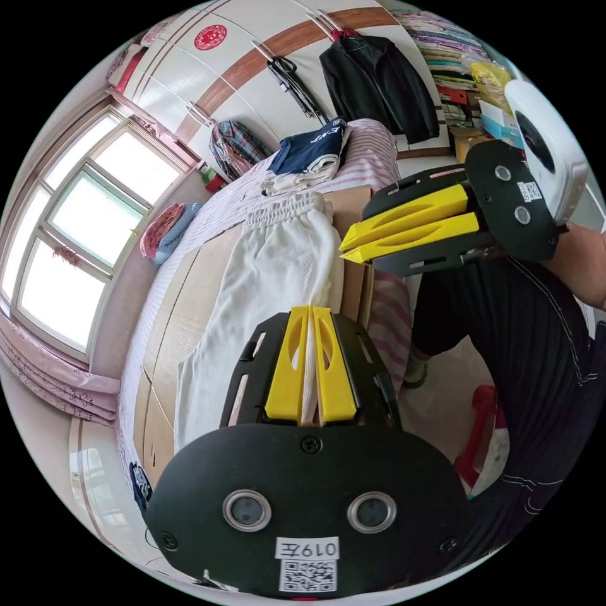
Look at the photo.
Operator: Give an estimate of the distance between the surface at [303, 184] and the surface at [182, 220].
A) 799 mm
B) 1746 mm
C) 366 mm
Robot: B
Operator: Which one's nearer, the surface at [209, 409] or the surface at [289, 188]?
A) the surface at [289, 188]
B) the surface at [209, 409]
Robot: B
Operator: Determine whether the surface at [303, 184] or the surface at [182, 220] is closer to the camera.
A) the surface at [303, 184]
B) the surface at [182, 220]
Robot: A
Operator: The surface at [388, 292] or the surface at [206, 294], which one's closer?
A) the surface at [388, 292]
B) the surface at [206, 294]
Robot: A
Operator: Give me the depth of the surface at [239, 223].
A) 313 mm
B) 72 mm
C) 150 mm
D) 653 mm
Robot: D
Operator: Compute the norm of the vector from the surface at [388, 292] to the surface at [206, 294].
A) 375 mm
B) 564 mm
C) 848 mm
Robot: B
